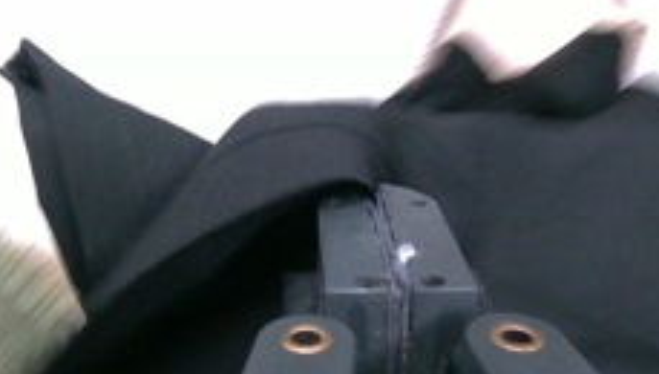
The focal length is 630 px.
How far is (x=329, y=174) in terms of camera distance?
4.45 inches

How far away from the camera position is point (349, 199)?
0.367 ft

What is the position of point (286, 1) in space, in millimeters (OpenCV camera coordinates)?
(-27, -117, 394)

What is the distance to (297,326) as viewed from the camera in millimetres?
72

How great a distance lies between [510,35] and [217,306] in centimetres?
34.5

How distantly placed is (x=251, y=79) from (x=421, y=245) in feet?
0.905

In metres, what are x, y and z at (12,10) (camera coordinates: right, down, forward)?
(-0.176, -0.098, 0.344)

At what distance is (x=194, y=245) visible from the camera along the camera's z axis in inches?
4.23

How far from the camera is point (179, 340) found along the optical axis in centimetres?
12.3

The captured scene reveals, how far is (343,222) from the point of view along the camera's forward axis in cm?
9.8

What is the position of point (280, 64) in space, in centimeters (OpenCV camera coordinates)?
(-2.8, -7.1, 36.2)

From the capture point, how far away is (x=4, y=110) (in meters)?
0.305

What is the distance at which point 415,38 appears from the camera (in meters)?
0.397

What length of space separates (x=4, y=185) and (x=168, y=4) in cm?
15.0

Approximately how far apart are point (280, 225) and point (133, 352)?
0.040 meters

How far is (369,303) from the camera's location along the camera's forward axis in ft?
0.261
